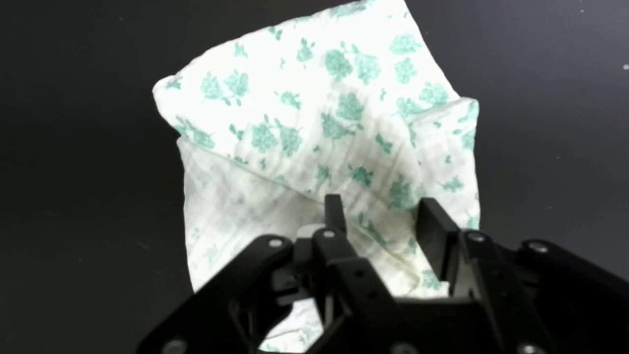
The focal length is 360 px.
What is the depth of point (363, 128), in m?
0.172
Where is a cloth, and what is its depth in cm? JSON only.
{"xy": [315, 109], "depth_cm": 18.0}
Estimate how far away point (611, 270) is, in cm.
21.0
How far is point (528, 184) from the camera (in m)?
0.202
